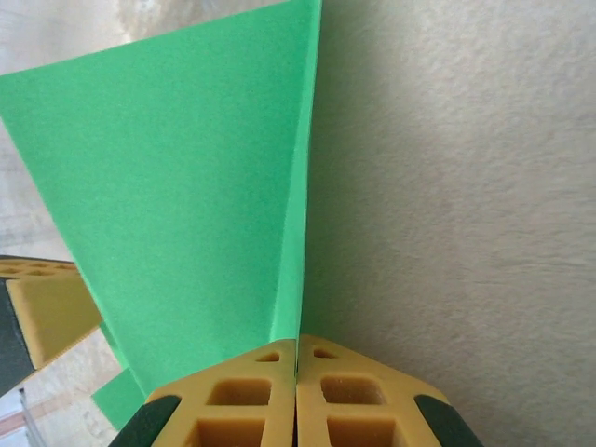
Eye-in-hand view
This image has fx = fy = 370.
depth of the plane at pixel column 186, row 168
Measure in inches. -> 4.2
Check whether the distance from the camera to the spot at column 143, row 173 exceeds 8.3 in. (yes/no) -> No
i need the depth for the spot at column 354, row 18
Measure in inches. -> 3.2
Let me know the depth of the spot at column 261, row 196. Measure in inches. -> 4.0
Could you estimate how much farther the spot at column 15, row 160 is from the camera than the spot at column 178, row 179? Measure in inches. -> 9.9
